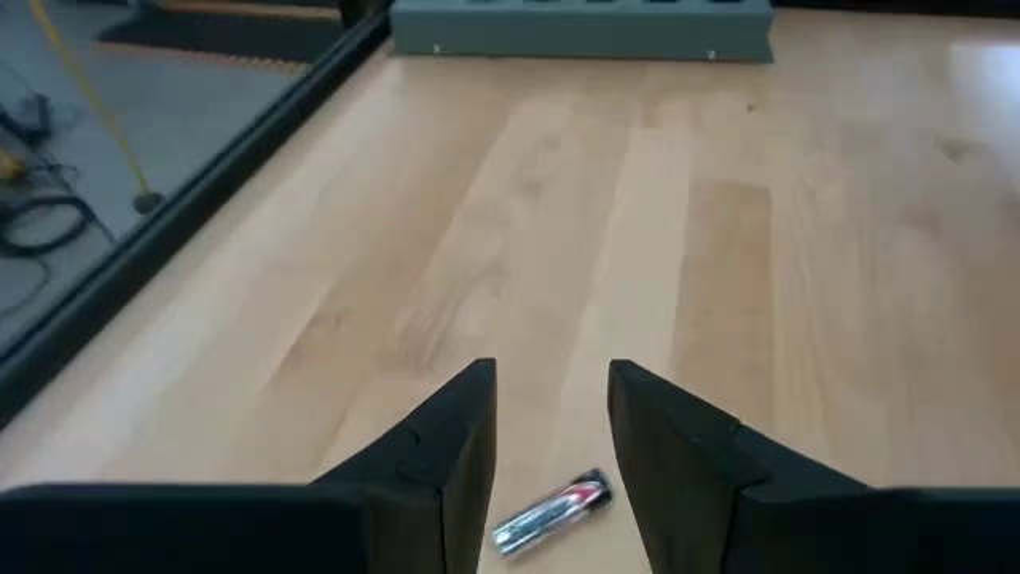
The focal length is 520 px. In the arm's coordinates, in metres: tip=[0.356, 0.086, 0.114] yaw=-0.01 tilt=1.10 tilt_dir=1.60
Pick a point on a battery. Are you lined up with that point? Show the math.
Battery: pixel (552, 514)
Going straight down, the gripper lands at: (563, 559)
Offset right in the picture ≈ -0.003 m
Offset up in the picture ≈ 0.014 m
Picture right, in the arm's axes = (cos(yaw), sin(yaw)) = (cos(-0.01), sin(-0.01)) = (1.000, -0.010)
Picture up, in the arm's axes = (-sin(yaw), cos(yaw)) = (0.010, 1.000)
Move = offset right × picture right + offset up × picture up = -0.003 × (1.000, -0.010) + 0.014 × (0.010, 1.000) = (-0.003, 0.014) m
New position = tip + move = (0.356, 0.086) + (-0.003, 0.014) = (0.353, 0.100) m
Distance to move = √((-0.003)² + 0.014²) = 0.014 m
Lined up (within 0.02 m)? 0.014 < 0.02, so yes
